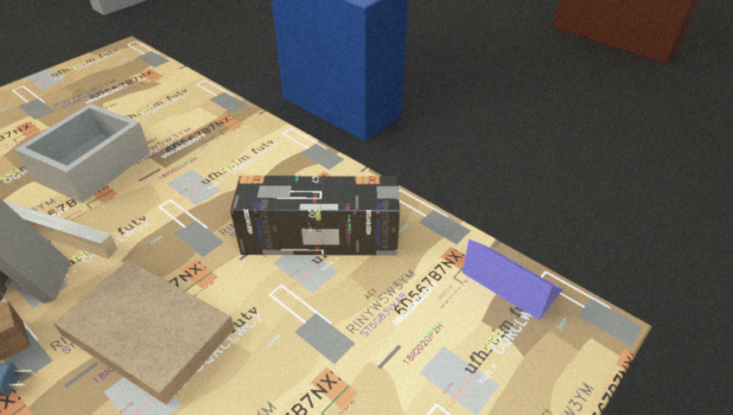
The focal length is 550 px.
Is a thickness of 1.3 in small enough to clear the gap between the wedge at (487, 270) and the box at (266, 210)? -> Yep
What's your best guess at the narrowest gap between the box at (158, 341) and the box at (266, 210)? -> About 2.9 in
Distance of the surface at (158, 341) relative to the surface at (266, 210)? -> About 6.0 in
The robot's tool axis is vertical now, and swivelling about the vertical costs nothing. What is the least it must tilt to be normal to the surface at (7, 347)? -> About 90°
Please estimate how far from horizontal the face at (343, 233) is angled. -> About 90°
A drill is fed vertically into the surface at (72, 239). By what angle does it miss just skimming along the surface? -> About 0°
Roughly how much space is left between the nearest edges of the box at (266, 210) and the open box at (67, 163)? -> About 7.4 in
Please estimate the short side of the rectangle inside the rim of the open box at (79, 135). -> About 2.8 in
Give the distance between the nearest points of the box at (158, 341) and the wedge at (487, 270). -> About 9.1 in
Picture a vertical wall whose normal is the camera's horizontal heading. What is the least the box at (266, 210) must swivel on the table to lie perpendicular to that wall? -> About 90°
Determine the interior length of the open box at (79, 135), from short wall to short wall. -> About 3.7 in
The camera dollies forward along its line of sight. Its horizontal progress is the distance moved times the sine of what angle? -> About 46°
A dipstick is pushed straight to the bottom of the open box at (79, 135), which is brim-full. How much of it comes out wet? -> About 1.6 in
